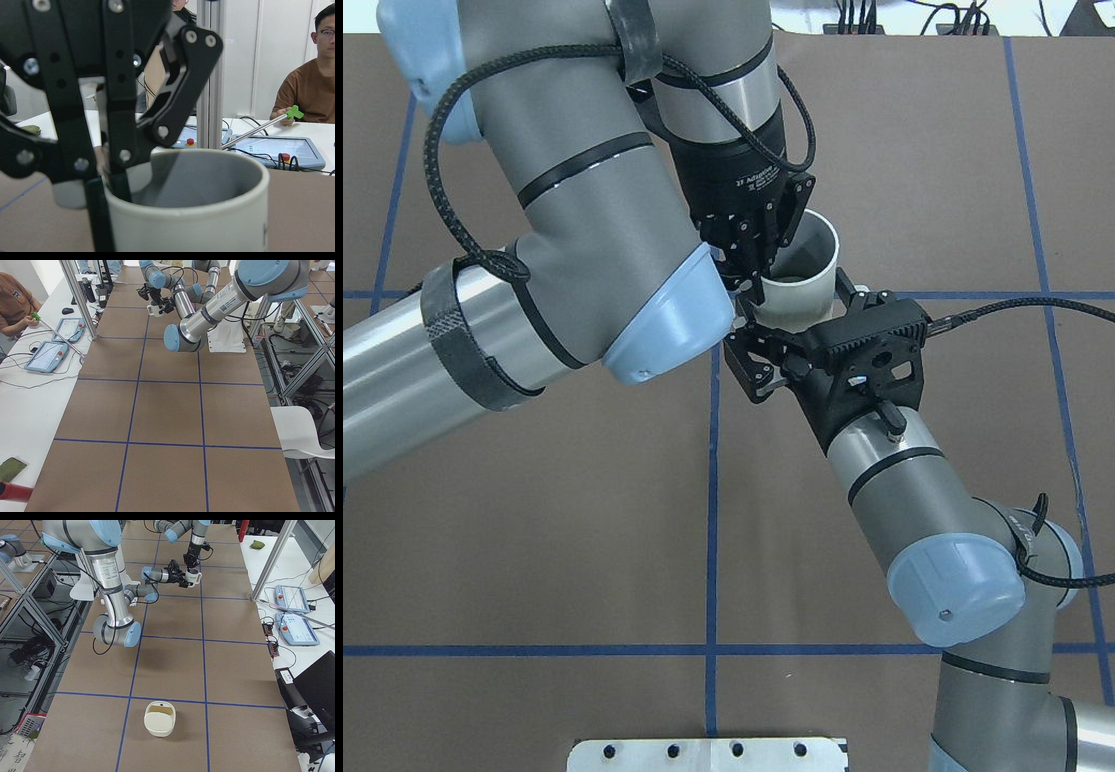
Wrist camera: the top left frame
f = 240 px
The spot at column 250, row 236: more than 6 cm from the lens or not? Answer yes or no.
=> yes
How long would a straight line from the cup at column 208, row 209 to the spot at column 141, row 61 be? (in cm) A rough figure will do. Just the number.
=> 7
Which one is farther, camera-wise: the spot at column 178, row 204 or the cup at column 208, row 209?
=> spot at column 178, row 204
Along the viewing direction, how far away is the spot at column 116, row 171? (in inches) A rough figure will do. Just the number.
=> 4
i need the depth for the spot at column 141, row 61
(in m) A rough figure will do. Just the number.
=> 0.11
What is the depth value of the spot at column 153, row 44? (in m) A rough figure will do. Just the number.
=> 0.11
